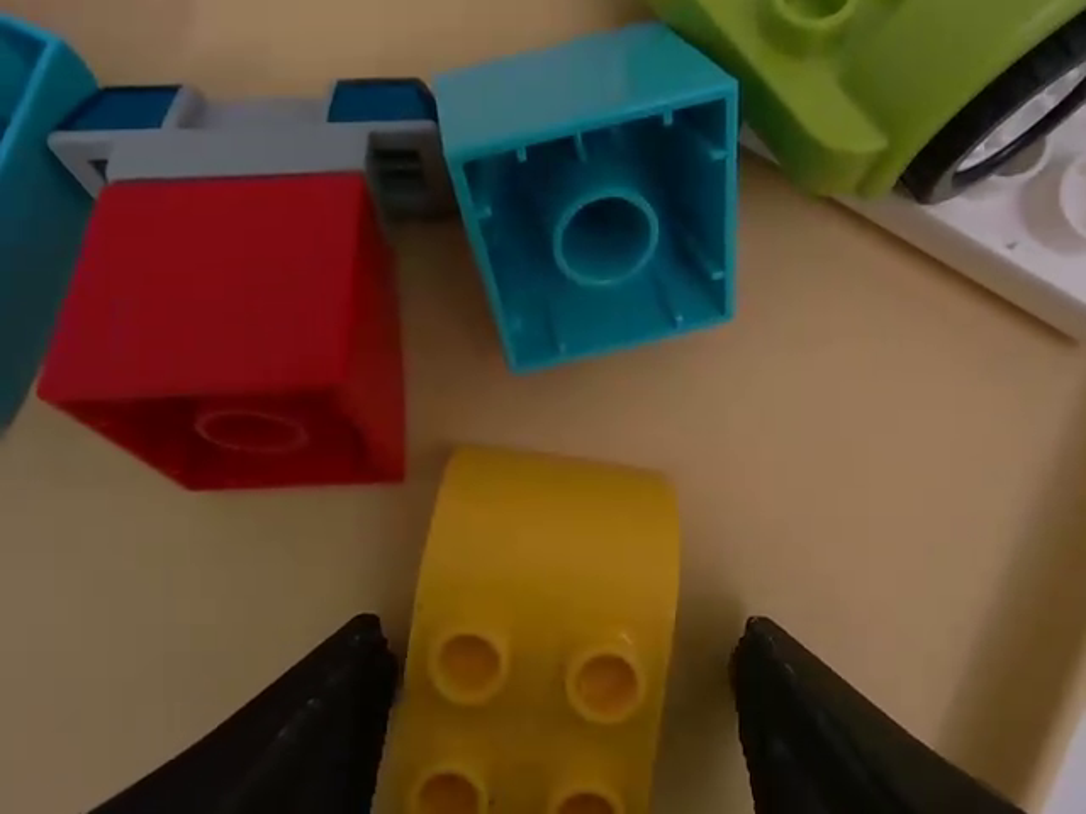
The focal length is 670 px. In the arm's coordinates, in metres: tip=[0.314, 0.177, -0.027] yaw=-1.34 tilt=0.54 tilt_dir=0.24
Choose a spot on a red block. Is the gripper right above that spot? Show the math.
Red block: pixel (240, 324)
Going straight down, the gripper lands at: (561, 653)
Error right in the picture ≈ -0.032 m
Error up in the picture ≈ 0.042 m
Picture right, in the arm's axes = (cos(yaw), sin(yaw)) = (cos(-1.34), sin(-1.34)) = (0.229, -0.973)
Picture up, in the arm's axes = (-sin(yaw), cos(yaw)) = (0.973, 0.229)
Move = error right × picture right + error up × picture up = -0.032 × (0.229, -0.973) + 0.042 × (0.973, 0.229) = (0.034, 0.041) m
Goal = tip + move = (0.314, 0.177) + (0.034, 0.041) = (0.348, 0.218) m
Length of the move = √(0.034² + 0.041²) = 0.053 m
Lined up (within 0.02 m)? 0.053 ≥ 0.02, so no
